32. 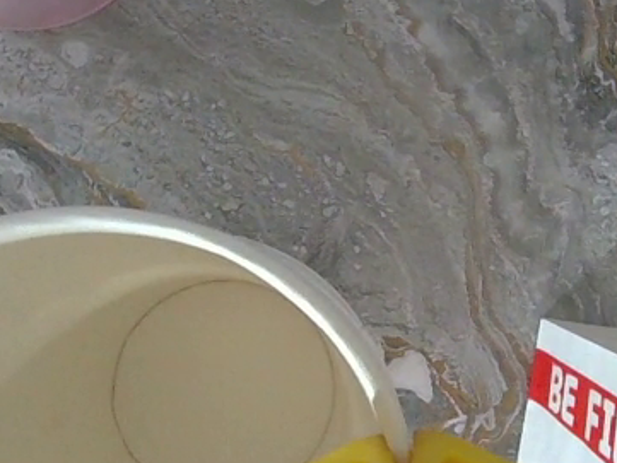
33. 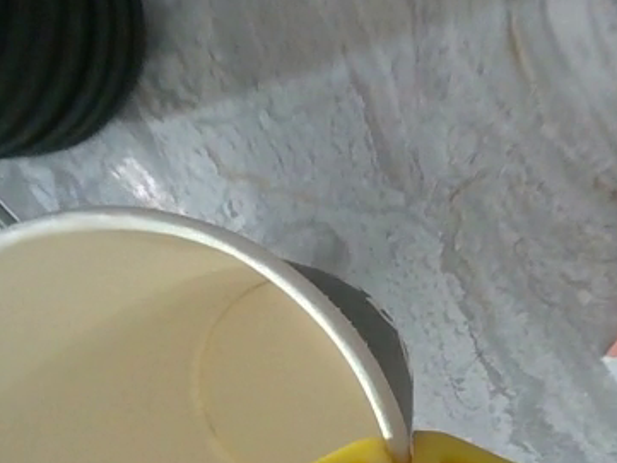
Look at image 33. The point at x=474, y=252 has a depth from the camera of 23.9 cm.
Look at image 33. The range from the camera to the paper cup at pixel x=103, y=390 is 14.5 cm.
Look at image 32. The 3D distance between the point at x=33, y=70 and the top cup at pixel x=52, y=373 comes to 17.0 cm.
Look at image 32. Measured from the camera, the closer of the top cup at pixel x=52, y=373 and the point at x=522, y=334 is the top cup at pixel x=52, y=373.
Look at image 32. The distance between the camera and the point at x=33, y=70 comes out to 26.8 cm.
